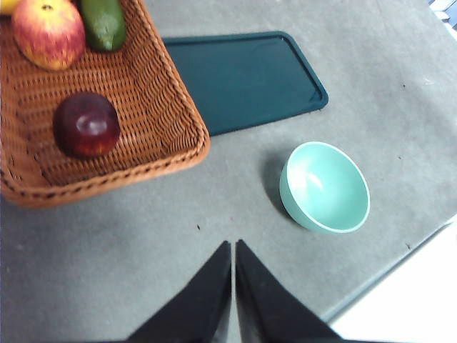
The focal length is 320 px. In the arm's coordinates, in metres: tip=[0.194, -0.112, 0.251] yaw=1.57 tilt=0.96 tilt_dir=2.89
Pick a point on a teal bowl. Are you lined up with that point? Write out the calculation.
Teal bowl: pixel (325, 188)
Spot straight below the gripper: (155, 327)
Gap right in the picture: about 0.215 m
Gap up in the picture: about 0.183 m
Picture right, in the arm's axes = (cos(yaw), sin(yaw)) = (cos(1.57), sin(1.57)) = (0.001, 1.000)
Picture up, in the arm's axes = (-sin(yaw), cos(yaw)) = (-1.000, 0.001)
Move = gap right * picture right + gap up * picture up = 0.215 * (0.001, 1.000) + 0.183 * (-1.000, 0.001) = (-0.183, 0.215) m
Target = tip + move = (0.194, -0.112) + (-0.183, 0.215) = (0.011, 0.103) m
Distance to move = sqrt((-0.183)^2 + 0.215^2) = 0.282 m
Lined up (within 0.02 m)? 0.282 >= 0.02, so no
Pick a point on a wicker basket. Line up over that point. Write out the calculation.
Wicker basket: pixel (160, 113)
Spot straight below the gripper: (155, 327)
Gap right in the picture: about -0.027 m
Gap up in the picture: about 0.224 m
Picture right, in the arm's axes = (cos(yaw), sin(yaw)) = (cos(1.57), sin(1.57)) = (0.001, 1.000)
Picture up, in the arm's axes = (-sin(yaw), cos(yaw)) = (-1.000, 0.001)
Move = gap right * picture right + gap up * picture up = -0.027 * (0.001, 1.000) + 0.224 * (-1.000, 0.001) = (-0.224, -0.027) m
Target = tip + move = (0.194, -0.112) + (-0.224, -0.027) = (-0.030, -0.139) m
Distance to move = sqrt((-0.224)^2 + (-0.027)^2) = 0.226 m
Lined up before moving (within 0.02 m)? 0.226 >= 0.02, so no
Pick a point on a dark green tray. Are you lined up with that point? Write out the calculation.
Dark green tray: pixel (243, 78)
Spot straight below the gripper: (155, 327)
Gap right in the picture: about 0.089 m
Gap up in the picture: about 0.348 m
Picture right, in the arm's axes = (cos(yaw), sin(yaw)) = (cos(1.57), sin(1.57)) = (0.001, 1.000)
Picture up, in the arm's axes = (-sin(yaw), cos(yaw)) = (-1.000, 0.001)
Move = gap right * picture right + gap up * picture up = 0.089 * (0.001, 1.000) + 0.348 * (-1.000, 0.001) = (-0.348, 0.089) m
Target = tip + move = (0.194, -0.112) + (-0.348, 0.089) = (-0.154, -0.023) m
Distance to move = sqrt((-0.348)^2 + 0.089^2) = 0.359 m
Lined up (within 0.02 m)? 0.359 >= 0.02, so no
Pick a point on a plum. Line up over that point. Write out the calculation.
Plum: pixel (87, 123)
Spot straight below the gripper: (155, 327)
Gap right in the picture: about -0.092 m
Gap up in the picture: about 0.160 m
Picture right, in the arm's axes = (cos(yaw), sin(yaw)) = (cos(1.57), sin(1.57)) = (0.001, 1.000)
Picture up, in the arm's axes = (-sin(yaw), cos(yaw)) = (-1.000, 0.001)
Move = gap right * picture right + gap up * picture up = -0.092 * (0.001, 1.000) + 0.160 * (-1.000, 0.001) = (-0.160, -0.092) m
Target = tip + move = (0.194, -0.112) + (-0.160, -0.092) = (0.034, -0.204) m
Distance to move = sqrt((-0.160)^2 + (-0.092)^2) = 0.185 m
Lined up before moving (within 0.02 m)? 0.185 >= 0.02, so no
